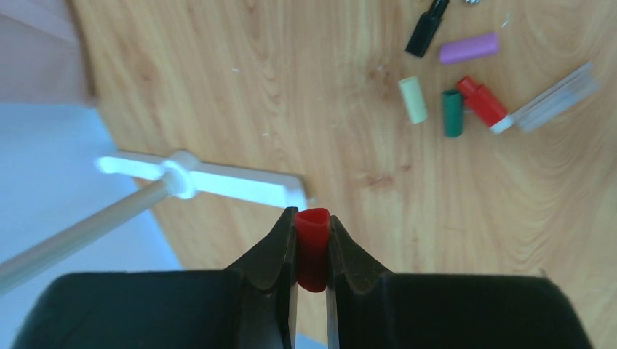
[request] Can you see whether point x=535, y=193 or point x=583, y=27 is farther from the camera?
[reply] point x=535, y=193
[request] how far away is point x=152, y=16 from the camera in this shot
Answer in m. Leave out the unit.
[reply] 0.299
[request] Tell me how far into the scene point x=310, y=222 sits, measured from the camera. Answer in m. Leave out the unit.
[reply] 0.117
[request] how far behind point x=572, y=174, depth-wise, is point x=195, y=145 (m)? Leave out the unit.
[reply] 0.181
[request] Guess how far point x=89, y=316 is from the lens. Answer in m. Leave out the unit.
[reply] 0.032
